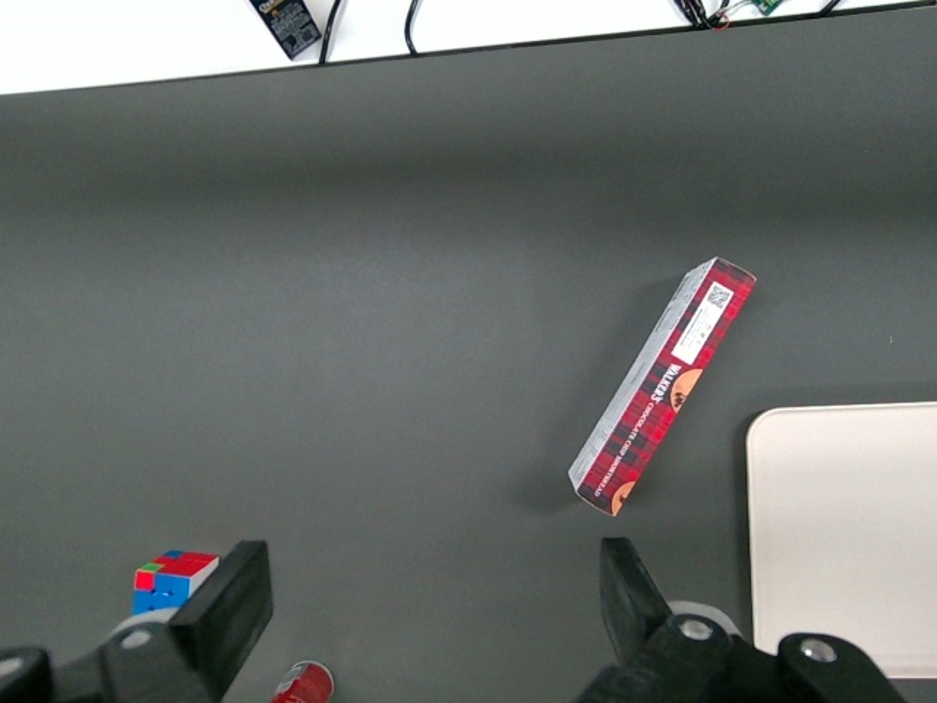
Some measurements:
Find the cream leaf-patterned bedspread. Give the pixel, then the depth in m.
I'd need a view that shows the cream leaf-patterned bedspread, and this one doesn't.

